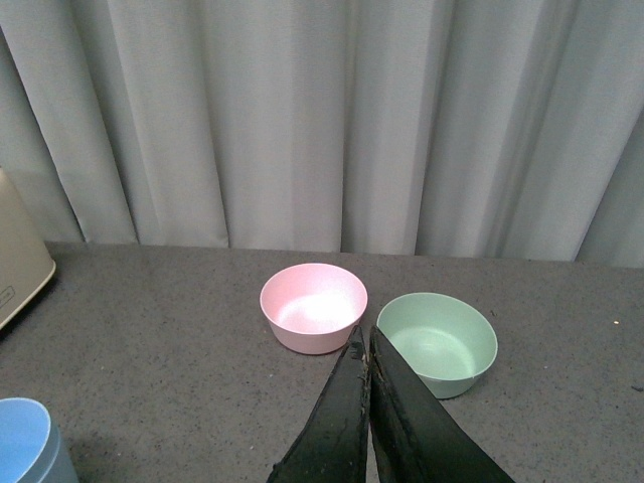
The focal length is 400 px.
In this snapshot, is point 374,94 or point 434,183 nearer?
point 374,94

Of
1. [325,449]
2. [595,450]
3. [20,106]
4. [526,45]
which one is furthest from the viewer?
[20,106]

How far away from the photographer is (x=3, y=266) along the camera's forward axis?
45.1 centimetres

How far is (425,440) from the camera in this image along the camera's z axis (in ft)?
0.21

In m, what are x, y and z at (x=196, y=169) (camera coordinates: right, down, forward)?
(-0.170, -0.104, 0.541)

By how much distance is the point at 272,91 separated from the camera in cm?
48.1

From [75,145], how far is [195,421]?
38.6cm

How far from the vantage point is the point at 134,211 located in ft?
2.00

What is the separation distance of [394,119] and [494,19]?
15.4 centimetres

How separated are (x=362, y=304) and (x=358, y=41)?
1.024 feet

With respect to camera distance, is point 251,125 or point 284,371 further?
point 251,125

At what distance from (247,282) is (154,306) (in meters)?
0.12

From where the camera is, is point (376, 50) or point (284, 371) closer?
point (284, 371)

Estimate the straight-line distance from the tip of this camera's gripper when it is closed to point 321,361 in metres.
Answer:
0.35

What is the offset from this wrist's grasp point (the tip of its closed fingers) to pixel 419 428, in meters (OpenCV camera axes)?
(0.008, 0.008, -0.034)

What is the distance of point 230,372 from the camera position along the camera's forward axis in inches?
16.49

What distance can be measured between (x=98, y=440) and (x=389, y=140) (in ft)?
1.50

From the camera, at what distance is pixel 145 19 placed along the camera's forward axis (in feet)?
1.42

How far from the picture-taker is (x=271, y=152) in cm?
52.9

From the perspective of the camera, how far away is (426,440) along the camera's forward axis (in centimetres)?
6.4

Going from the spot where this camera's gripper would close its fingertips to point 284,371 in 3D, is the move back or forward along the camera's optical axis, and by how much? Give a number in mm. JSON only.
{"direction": "forward", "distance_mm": 320}

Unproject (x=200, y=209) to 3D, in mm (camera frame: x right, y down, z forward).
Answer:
(-177, -53, 582)

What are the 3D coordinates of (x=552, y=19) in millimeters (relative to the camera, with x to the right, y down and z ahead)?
(264, -261, 455)

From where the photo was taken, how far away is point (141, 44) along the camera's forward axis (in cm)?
44.4

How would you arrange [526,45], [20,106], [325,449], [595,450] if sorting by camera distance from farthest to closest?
[20,106]
[526,45]
[595,450]
[325,449]

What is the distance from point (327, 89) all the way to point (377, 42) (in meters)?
0.08

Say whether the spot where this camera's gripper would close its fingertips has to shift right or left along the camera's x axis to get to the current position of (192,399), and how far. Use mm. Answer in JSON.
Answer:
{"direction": "left", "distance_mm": 136}
